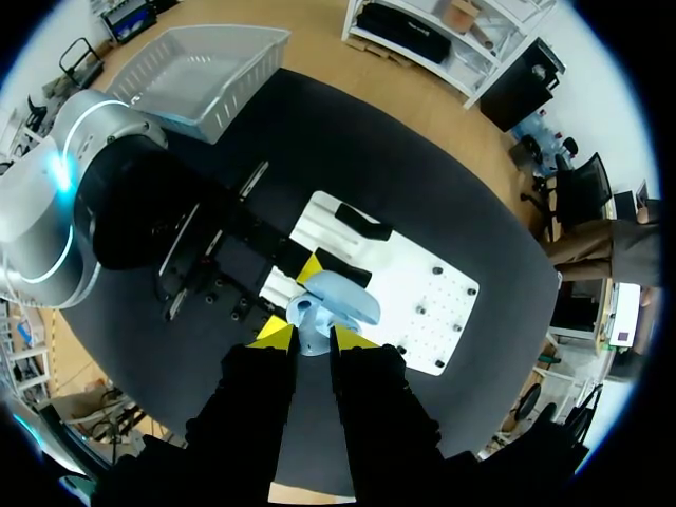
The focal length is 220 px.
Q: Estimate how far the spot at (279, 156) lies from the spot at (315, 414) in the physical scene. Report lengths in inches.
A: Estimated: 14.5 inches.
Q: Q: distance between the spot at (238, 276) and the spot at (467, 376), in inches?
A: I get 15.9 inches.
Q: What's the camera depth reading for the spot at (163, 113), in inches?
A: Roughly 8.1 inches from the viewpoint.
